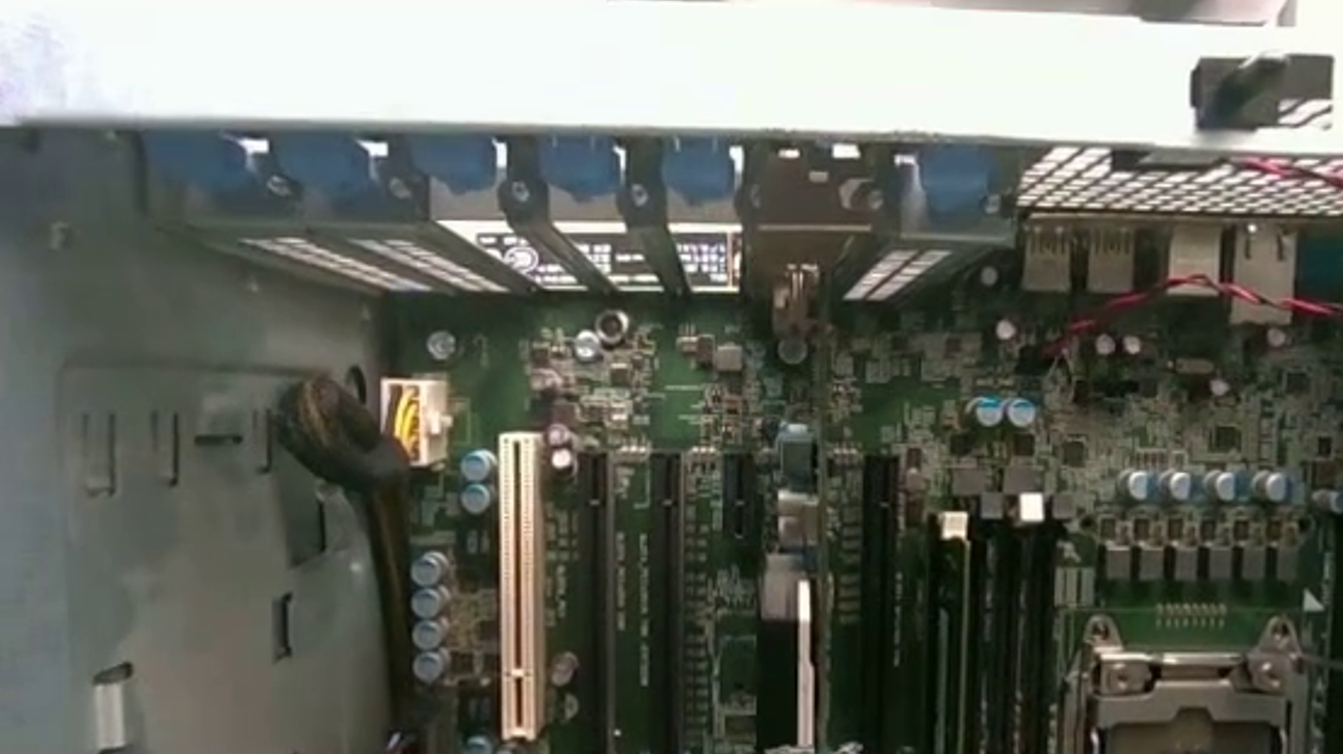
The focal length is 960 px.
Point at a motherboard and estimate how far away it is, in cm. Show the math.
Position in the image: (987, 539)
Endpoints: (412, 548), (1337, 591)
Apparent size = √((1337 − 412)² + (591 − 548)²) = 926 px
Real size ≈ 27.6 cm
Distance from the camera = focal length × real size / apparent size = 960 × 27.6 / 926 = 28.6 cm
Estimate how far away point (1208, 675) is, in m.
0.284
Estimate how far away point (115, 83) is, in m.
0.120
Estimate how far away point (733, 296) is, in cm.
27.2
